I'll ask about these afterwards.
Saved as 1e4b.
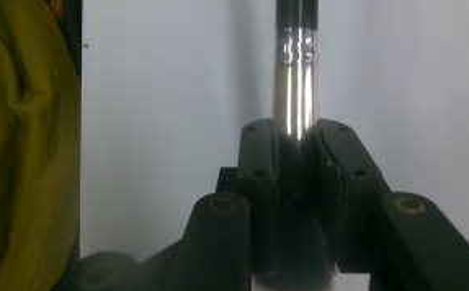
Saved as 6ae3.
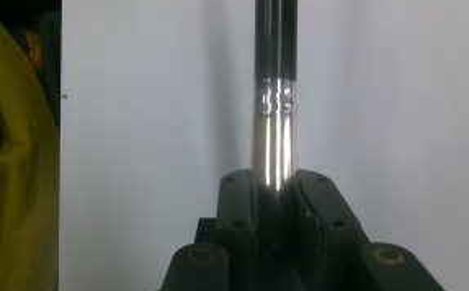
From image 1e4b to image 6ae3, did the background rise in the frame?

No

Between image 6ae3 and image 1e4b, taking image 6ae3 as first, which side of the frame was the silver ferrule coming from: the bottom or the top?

The bottom

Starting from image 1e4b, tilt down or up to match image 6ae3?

Up

